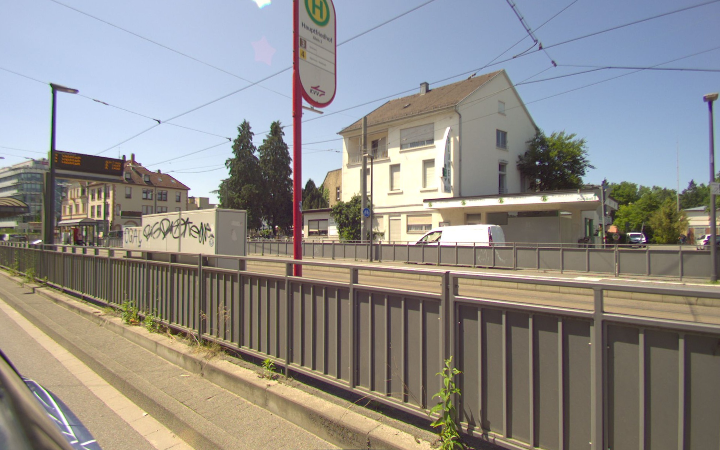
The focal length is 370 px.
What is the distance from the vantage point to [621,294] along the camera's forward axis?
8.50 metres

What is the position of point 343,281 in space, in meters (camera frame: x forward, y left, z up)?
(12.05, 0.36, -1.82)

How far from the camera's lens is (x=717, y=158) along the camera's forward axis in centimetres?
937

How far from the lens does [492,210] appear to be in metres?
24.2

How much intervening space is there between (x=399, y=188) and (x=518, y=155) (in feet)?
34.1

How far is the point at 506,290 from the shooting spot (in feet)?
32.7

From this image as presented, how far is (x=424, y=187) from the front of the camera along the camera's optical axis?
27695 mm

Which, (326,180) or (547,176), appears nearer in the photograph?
(547,176)

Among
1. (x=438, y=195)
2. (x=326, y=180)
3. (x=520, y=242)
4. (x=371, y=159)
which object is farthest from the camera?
(x=326, y=180)

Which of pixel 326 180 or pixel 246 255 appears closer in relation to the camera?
pixel 246 255

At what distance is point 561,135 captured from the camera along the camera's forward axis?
102 ft

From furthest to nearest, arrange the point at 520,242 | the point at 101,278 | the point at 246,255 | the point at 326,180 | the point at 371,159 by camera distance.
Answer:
the point at 326,180, the point at 371,159, the point at 520,242, the point at 101,278, the point at 246,255

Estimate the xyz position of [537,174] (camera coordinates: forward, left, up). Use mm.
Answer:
(28748, -14086, 3676)

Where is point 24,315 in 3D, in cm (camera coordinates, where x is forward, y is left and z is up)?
(638, 563, -151)

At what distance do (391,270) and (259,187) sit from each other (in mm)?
39555

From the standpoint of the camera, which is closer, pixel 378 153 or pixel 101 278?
pixel 101 278

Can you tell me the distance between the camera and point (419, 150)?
27.8 m

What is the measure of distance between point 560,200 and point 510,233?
7082 mm

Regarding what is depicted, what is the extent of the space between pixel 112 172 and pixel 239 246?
855 centimetres

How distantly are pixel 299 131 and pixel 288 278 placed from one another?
403 inches

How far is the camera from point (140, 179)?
76287 millimetres

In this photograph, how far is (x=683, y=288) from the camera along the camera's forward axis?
8.04m

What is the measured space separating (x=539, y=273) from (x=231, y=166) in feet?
142
